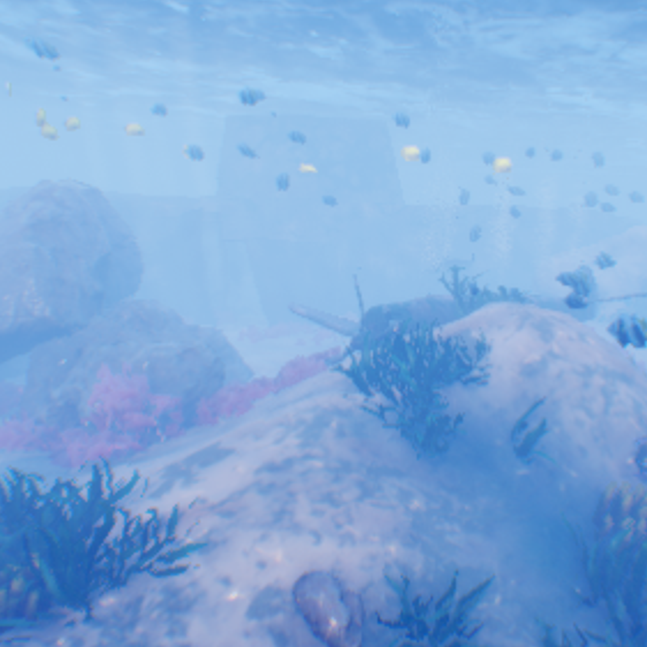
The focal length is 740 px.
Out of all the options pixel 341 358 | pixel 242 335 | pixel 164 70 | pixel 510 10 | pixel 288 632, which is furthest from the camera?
pixel 164 70

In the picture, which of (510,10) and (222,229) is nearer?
(510,10)

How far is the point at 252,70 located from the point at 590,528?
31.7 m

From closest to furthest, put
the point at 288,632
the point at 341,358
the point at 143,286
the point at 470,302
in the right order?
1. the point at 288,632
2. the point at 341,358
3. the point at 470,302
4. the point at 143,286

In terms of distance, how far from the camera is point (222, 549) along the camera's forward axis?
34.3ft

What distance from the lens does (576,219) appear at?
137 ft

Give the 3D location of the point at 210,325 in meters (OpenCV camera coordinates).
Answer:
(-3.46, -0.10, 24.24)

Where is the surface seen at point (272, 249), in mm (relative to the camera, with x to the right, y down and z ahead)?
(-2354, -3908, 37188)

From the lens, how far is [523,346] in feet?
47.2

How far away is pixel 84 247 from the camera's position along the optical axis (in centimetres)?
2165

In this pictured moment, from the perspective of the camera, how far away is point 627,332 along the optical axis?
11100mm

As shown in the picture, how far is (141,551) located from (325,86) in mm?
34420

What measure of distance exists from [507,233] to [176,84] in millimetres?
21703

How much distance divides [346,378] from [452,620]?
6.37m

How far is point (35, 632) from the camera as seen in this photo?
960cm

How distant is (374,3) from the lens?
936 inches

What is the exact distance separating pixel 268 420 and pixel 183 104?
44659mm

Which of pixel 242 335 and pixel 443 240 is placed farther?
pixel 443 240

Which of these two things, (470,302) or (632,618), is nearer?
(632,618)

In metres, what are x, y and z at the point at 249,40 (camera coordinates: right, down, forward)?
(-3.06, -12.28, 30.84)

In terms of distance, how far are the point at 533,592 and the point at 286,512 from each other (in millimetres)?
3559

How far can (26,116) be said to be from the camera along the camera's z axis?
69090 mm

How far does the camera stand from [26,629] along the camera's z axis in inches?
379
